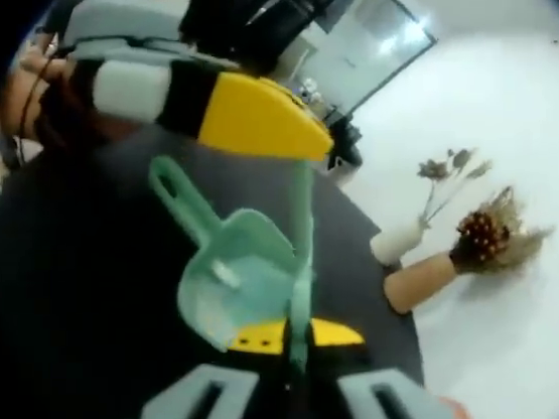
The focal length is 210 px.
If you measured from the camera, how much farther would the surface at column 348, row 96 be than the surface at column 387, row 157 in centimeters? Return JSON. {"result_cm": 99.4}
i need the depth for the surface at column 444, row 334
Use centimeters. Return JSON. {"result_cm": 28.4}
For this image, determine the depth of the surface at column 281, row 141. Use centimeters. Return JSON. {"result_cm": 7.1}
